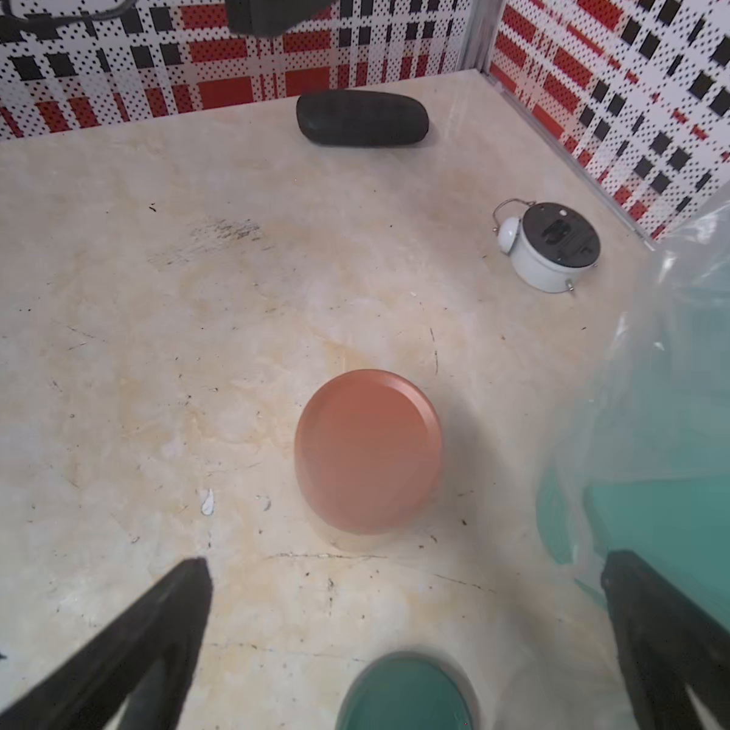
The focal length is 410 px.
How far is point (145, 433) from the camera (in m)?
0.308
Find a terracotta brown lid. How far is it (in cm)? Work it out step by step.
Position in the image: (368, 439)
Edges: (295, 451), (441, 451)
Apparent size = 441 - 295 = 146 px
True size: about 7.7 cm
Depth = focal length * true size / apparent size = 410 * 7.7 / 146 = 21.6 cm
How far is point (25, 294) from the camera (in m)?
0.341
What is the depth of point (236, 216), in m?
0.423
